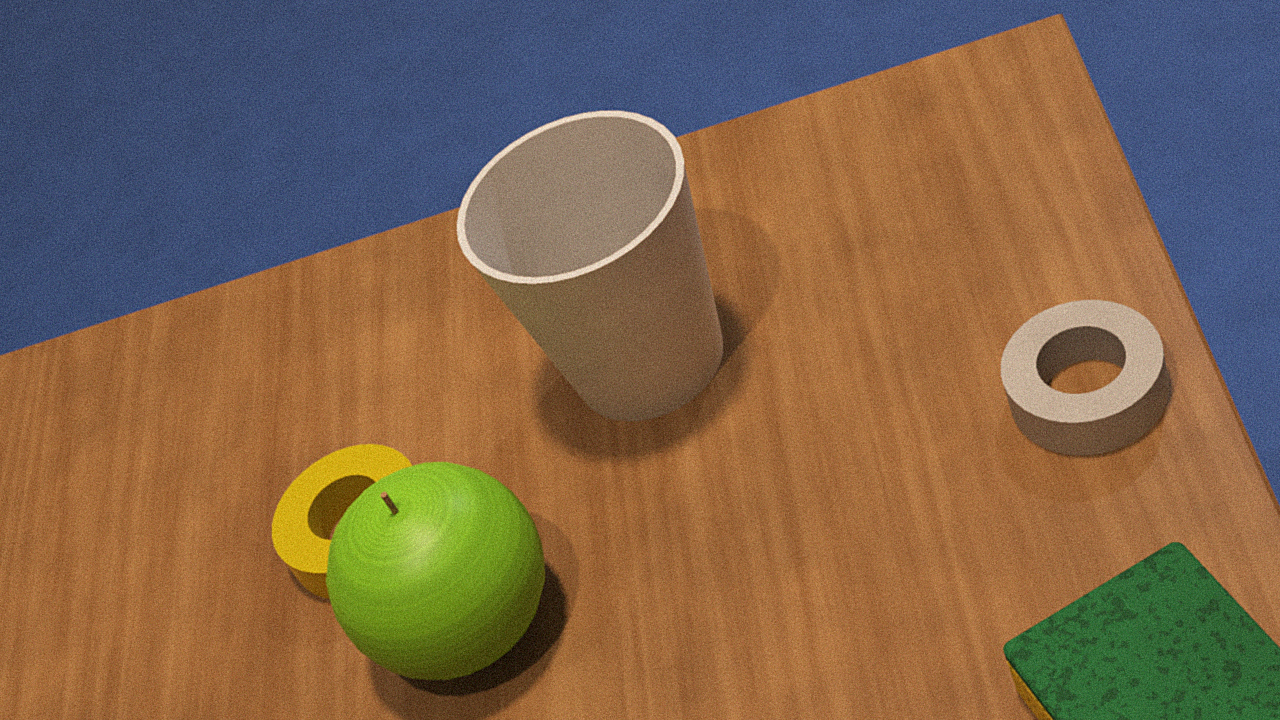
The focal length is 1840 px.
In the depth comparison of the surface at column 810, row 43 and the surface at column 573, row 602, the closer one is the surface at column 573, row 602.
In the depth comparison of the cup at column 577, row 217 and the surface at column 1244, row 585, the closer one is the surface at column 1244, row 585.
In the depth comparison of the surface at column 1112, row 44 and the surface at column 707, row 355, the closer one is the surface at column 707, row 355.
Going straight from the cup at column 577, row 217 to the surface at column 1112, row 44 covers 59.4 in.
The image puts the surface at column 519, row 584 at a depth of 25.6 in.
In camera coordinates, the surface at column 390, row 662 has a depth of 25.7 in.
